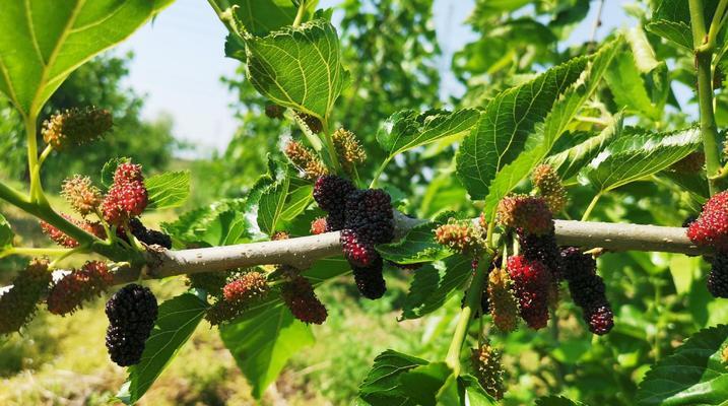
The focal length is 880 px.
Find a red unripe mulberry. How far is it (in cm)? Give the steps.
Location: (531, 289)
Endpoints: (521, 256), (540, 327)
Apparent span = √((540 − 521)² + (327 − 256)²) = 73 px
Physical span ≈ 2.2 cm
Distance = focal length × physical span / apparent span = 880 × 2.2 / 73 = 26.5 cm
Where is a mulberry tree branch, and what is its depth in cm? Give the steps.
Location: (332, 247)
Endpoints: (117, 275), (706, 251)
Apparent span = √((706 − 117)² + (275 − 251)²) = 589 px
Physical span ≈ 18.2 cm
Distance = focal length × physical span / apparent span = 880 × 18.2 / 589 = 27.2 cm
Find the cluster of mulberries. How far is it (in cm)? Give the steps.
Location: (358, 227)
Endpoints: (339, 177), (382, 294)
Apparent span = √((382 − 339)² + (294 − 177)²) = 125 px
Physical span ≈ 4.0 cm
Distance = focal length × physical span / apparent span = 880 × 4.0 / 125 = 28.2 cm
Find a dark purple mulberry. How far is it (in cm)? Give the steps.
Location: (130, 323)
Endpoints: (121, 365), (137, 285)
Apparent span = √((137 − 121)² + (365 − 285)²) = 82 px
Physical span ≈ 2.4 cm
Distance = focal length × physical span / apparent span = 880 × 2.4 / 82 = 25.8 cm
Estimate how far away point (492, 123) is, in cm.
26.1
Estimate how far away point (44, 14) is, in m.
0.211
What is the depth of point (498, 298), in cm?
25.9
